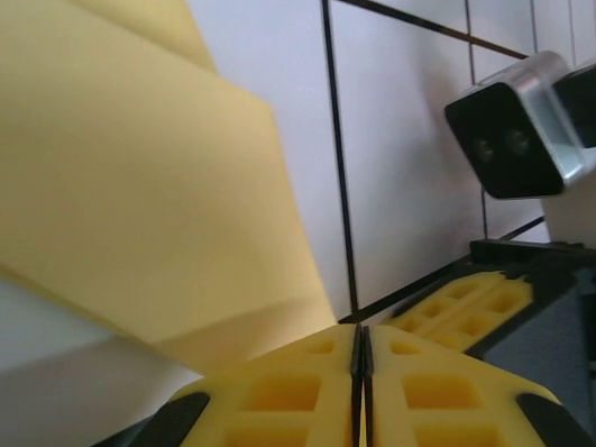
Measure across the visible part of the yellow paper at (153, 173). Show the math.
True span ≈ 5.5 cm
Edges: (84, 311), (205, 71)
Apparent span = sqrt((205 - 84)^2 + (311 - 71)^2) = 269 px
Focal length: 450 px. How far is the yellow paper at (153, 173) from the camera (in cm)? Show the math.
Depth = focal length * true span / apparent span = 450 * 5.5 / 269 = 9.2 cm
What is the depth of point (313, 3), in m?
0.13
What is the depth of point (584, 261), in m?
0.13
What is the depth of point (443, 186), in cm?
18.4
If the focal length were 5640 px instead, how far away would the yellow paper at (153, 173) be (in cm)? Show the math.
Depth = focal length * true span / apparent span = 5640 * 5.5 / 269 = 115.3 cm
